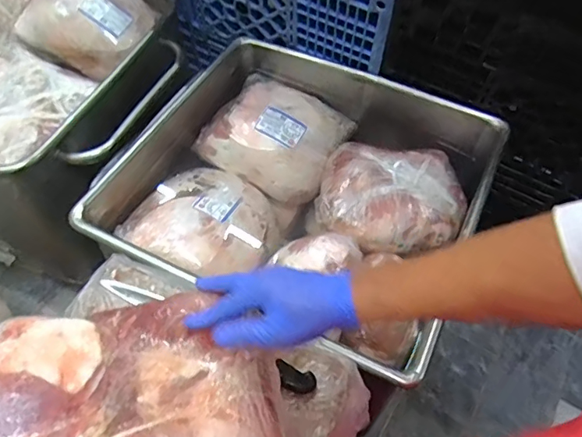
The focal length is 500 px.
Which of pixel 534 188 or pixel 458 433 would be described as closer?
pixel 534 188

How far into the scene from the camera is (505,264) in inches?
15.46

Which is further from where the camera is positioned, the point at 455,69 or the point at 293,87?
the point at 293,87

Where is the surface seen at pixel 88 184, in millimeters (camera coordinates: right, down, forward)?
(-418, -70, 1034)

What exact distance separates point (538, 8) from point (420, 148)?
0.413 meters

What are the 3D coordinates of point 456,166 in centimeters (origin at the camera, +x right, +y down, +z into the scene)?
(39.1, -12.3, 118.6)

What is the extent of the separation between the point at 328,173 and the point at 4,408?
80.0 centimetres

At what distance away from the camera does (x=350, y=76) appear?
1.159 metres

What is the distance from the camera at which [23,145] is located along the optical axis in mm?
979

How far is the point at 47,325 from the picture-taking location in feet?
1.711

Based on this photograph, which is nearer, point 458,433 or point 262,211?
point 262,211

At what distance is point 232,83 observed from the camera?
4.044 feet

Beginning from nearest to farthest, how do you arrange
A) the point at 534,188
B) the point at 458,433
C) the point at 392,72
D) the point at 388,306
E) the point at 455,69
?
the point at 388,306
the point at 455,69
the point at 392,72
the point at 534,188
the point at 458,433

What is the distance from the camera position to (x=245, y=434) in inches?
18.13

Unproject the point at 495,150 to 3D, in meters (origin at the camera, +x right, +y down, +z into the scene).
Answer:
(0.446, -0.149, 1.089)

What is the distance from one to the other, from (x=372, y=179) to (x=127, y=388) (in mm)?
730

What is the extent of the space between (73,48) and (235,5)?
38.3cm

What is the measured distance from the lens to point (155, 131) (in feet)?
3.562

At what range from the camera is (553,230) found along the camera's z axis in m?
0.375

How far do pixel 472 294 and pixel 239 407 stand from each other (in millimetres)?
239

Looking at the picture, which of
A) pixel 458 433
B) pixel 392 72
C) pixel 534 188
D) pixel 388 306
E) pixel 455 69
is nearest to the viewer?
pixel 388 306

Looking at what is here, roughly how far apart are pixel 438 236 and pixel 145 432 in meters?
0.770

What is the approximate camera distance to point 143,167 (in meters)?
1.061
